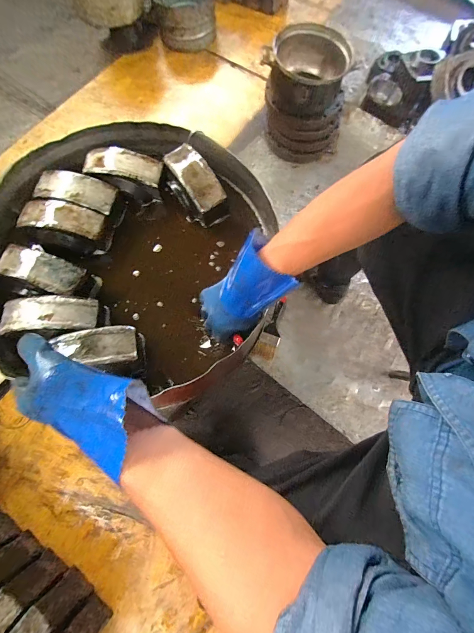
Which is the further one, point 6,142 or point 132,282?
point 6,142

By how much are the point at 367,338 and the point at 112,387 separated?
2.684 feet

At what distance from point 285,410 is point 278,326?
0.239 m

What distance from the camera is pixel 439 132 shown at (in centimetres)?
25.4

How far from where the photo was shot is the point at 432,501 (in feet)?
0.703

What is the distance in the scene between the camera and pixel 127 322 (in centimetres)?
55.7

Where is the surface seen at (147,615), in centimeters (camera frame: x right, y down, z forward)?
(-22.4, 74.5, 71.4)

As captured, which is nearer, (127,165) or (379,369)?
(127,165)

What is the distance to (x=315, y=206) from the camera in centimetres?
35.7

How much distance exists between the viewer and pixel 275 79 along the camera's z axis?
902mm

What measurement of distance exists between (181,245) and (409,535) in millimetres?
554

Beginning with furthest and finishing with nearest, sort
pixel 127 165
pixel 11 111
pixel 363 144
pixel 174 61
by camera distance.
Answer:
pixel 174 61 > pixel 11 111 > pixel 363 144 > pixel 127 165

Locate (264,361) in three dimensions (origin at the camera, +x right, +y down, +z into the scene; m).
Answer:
(0.081, 0.131, 0.841)

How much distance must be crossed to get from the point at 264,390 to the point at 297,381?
0.098 meters

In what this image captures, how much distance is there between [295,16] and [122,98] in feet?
3.296

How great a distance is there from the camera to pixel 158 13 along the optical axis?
1.268m

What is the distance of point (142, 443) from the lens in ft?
0.845

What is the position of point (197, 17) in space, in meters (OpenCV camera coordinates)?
(-0.179, -1.336, 1.281)

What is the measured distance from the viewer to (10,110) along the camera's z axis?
47.31 inches

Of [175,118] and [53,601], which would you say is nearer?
[53,601]

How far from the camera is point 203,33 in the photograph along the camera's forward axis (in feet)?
4.335

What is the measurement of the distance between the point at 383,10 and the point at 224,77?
107.0 centimetres

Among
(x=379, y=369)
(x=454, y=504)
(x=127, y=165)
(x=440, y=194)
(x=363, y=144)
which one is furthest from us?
(x=363, y=144)
